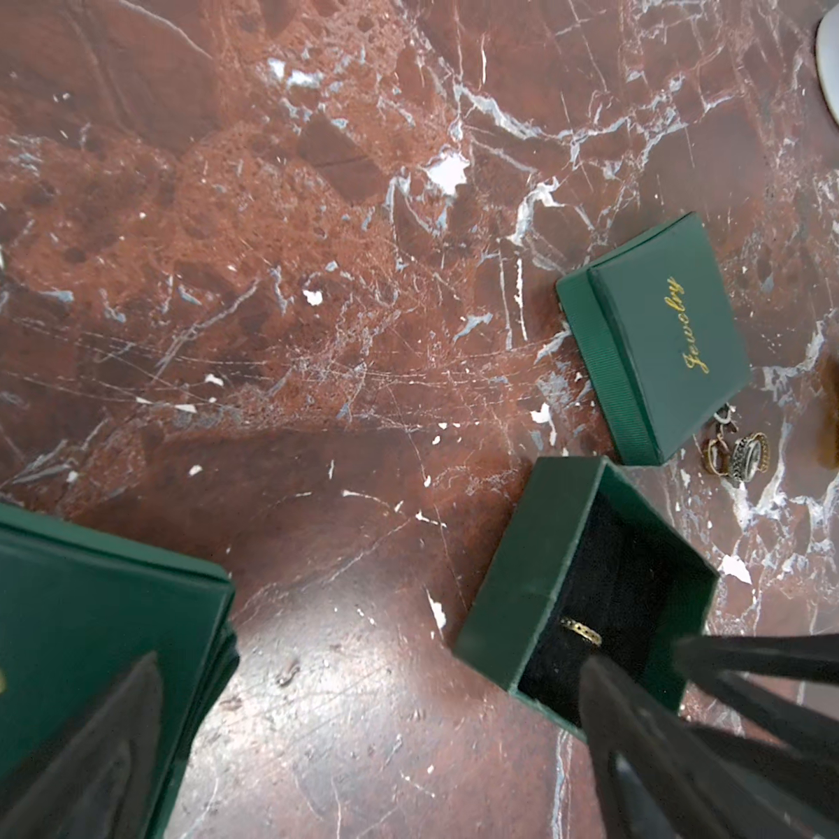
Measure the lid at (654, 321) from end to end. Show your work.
Real span ≈ 8.4 cm
Opposite edges: (624, 245), (697, 431)
Span in the image = √((697 − 624)² + (431 − 245)²) = 200 px
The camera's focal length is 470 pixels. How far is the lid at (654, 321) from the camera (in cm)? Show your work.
Distance = focal length × real span / span in the image = 470 × 8.4 / 200 = 19.7 cm
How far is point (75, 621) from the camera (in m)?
0.093
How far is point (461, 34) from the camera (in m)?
0.195
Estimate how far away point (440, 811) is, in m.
0.166
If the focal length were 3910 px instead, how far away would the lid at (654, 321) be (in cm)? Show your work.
Distance = focal length × real span / span in the image = 3910 × 8.4 / 200 = 164.2 cm
